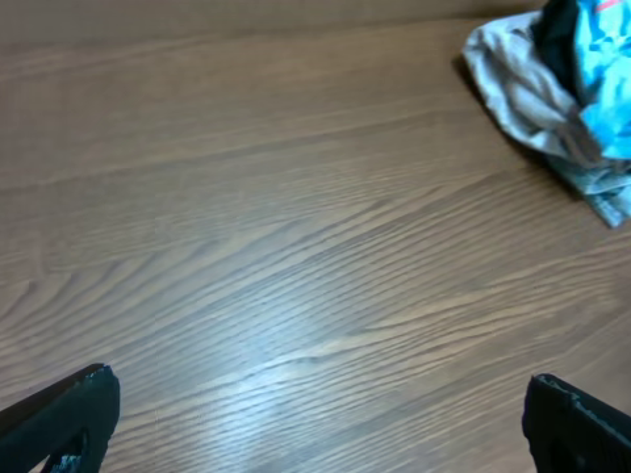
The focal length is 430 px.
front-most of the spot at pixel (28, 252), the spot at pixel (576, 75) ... the spot at pixel (28, 252)
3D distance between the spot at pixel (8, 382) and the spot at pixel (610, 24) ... 674 mm
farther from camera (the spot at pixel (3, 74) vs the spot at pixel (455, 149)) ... the spot at pixel (455, 149)
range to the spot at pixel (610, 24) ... 470 mm
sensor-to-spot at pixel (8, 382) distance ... 311 mm
